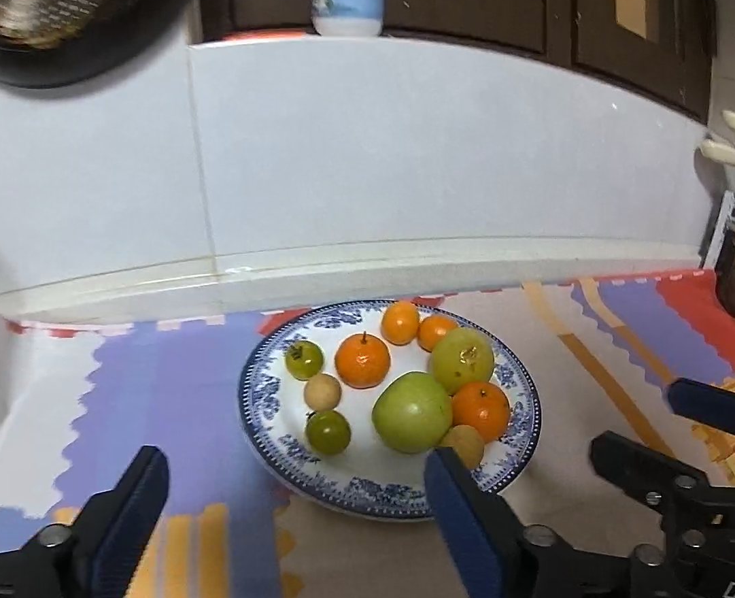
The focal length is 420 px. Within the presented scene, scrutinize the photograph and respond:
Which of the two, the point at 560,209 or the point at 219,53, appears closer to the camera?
the point at 219,53

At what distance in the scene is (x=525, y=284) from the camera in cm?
44.0

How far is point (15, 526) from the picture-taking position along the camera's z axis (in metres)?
0.166

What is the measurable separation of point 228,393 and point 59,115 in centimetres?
27.0

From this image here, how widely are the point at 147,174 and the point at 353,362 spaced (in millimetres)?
225

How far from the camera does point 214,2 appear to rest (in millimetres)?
295

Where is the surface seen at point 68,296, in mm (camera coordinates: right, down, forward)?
(-278, -9, 320)

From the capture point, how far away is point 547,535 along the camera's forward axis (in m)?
0.072

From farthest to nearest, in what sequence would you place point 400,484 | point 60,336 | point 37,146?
point 60,336, point 37,146, point 400,484

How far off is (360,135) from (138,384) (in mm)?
275

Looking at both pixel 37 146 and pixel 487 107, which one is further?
pixel 487 107

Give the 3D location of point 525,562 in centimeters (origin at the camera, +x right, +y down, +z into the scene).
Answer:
(3.4, 5.1, 6.7)

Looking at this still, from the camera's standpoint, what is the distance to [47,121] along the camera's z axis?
0.245 meters

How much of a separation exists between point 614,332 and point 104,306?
518 mm

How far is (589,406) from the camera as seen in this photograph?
305mm

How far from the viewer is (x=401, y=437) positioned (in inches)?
9.41

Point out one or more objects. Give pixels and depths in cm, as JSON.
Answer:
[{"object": "orange", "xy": [362, 359], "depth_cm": 29.4}, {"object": "bright mat", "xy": [179, 397], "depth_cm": 28.5}, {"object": "big green apple", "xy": [410, 413], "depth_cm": 23.8}, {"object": "small tan round fruit", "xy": [323, 392], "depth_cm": 27.2}]

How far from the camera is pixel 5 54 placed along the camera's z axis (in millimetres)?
179
